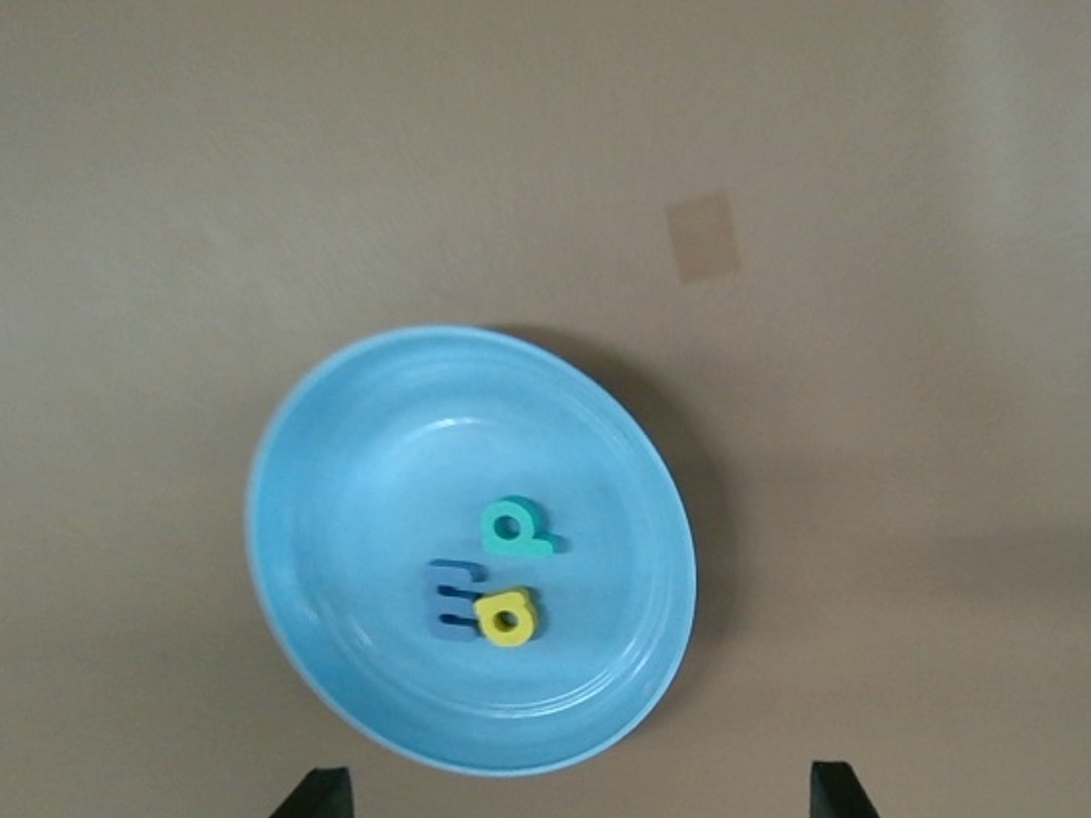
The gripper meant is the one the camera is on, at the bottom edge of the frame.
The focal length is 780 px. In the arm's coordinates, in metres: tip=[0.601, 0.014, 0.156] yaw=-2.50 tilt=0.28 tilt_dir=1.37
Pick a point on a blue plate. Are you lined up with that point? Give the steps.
Blue plate: pixel (369, 499)
Spot straight below the gripper: (685, 547)
Error right in the image ≈ -0.144 m
Error up in the image ≈ 0.008 m
Image right, in the arm's axes = (cos(yaw), sin(yaw)) = (cos(-2.50), sin(-2.50)) = (-0.801, -0.598)
Image up, in the arm's axes = (-sin(yaw), cos(yaw)) = (0.598, -0.801)
Move = error right * image right + error up * image up = -0.144 * (-0.801, -0.598) + 0.008 * (0.598, -0.801) = (0.120, 0.080) m
Goal = tip + move = (0.601, 0.014) + (0.120, 0.080) = (0.721, 0.094) m
Distance to move = sqrt(0.120^2 + 0.080^2) = 0.144 m
Lined up (within 0.02 m)? 0.144 >= 0.02, so no
